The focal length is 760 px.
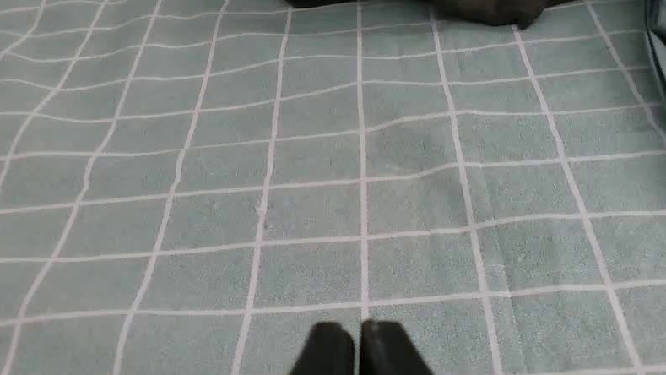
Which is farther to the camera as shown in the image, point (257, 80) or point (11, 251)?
point (257, 80)

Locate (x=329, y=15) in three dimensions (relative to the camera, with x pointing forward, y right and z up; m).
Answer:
(0.507, -0.002, 0.114)

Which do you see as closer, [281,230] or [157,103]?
[281,230]

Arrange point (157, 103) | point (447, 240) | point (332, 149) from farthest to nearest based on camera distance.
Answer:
1. point (157, 103)
2. point (332, 149)
3. point (447, 240)

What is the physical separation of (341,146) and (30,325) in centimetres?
16.7

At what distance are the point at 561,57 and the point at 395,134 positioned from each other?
0.112 metres

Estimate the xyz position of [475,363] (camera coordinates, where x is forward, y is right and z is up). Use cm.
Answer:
(27.6, 5.2, -6.4)

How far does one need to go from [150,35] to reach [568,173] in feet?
1.001

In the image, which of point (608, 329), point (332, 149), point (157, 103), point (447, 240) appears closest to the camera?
point (608, 329)

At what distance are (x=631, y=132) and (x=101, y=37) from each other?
1.157ft

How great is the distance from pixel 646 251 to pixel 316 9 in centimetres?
29.1

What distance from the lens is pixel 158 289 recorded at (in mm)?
327

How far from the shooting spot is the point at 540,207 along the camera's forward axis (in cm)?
33.3

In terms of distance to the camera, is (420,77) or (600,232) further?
(420,77)

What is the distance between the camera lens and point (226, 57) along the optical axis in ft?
1.582

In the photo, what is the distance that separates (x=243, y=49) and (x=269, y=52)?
21mm

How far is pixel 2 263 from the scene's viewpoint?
0.352 meters

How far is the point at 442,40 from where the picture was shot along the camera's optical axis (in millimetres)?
460

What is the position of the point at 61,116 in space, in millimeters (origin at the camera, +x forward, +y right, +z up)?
(449, -159, 42)

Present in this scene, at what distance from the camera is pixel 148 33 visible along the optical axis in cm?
52.3

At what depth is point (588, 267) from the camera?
0.995 ft

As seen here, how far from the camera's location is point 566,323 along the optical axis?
284 millimetres

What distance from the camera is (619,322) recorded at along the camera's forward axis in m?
0.282
